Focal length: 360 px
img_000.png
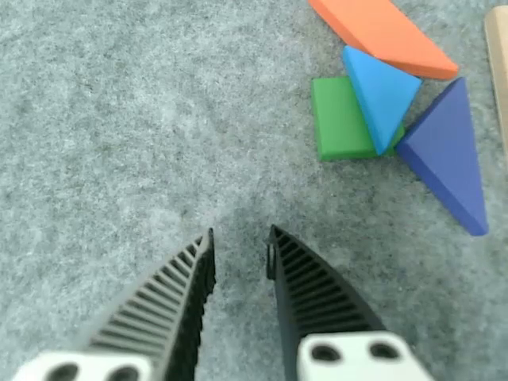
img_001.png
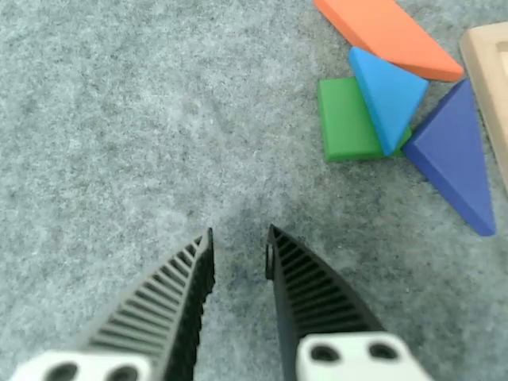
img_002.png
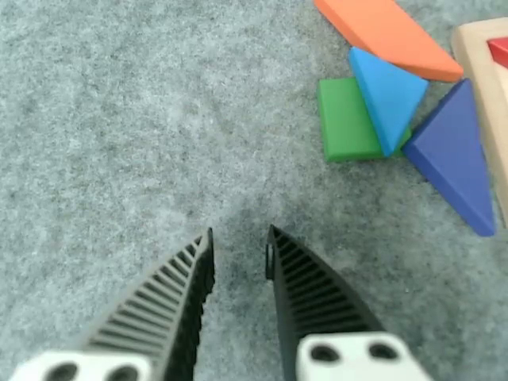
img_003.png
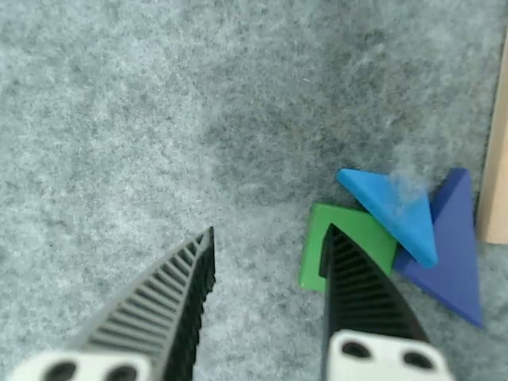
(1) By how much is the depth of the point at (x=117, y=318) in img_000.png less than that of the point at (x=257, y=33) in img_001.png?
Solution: 77 millimetres.
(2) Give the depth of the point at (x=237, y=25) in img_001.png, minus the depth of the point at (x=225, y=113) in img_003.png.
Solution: 27 millimetres.
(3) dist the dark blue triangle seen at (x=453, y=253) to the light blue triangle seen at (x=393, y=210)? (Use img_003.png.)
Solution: 30 millimetres.
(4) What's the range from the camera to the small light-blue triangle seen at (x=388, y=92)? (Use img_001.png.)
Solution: 137 millimetres.
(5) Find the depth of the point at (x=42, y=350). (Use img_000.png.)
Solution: 141 millimetres.
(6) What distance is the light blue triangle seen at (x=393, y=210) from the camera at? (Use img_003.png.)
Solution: 131 millimetres.
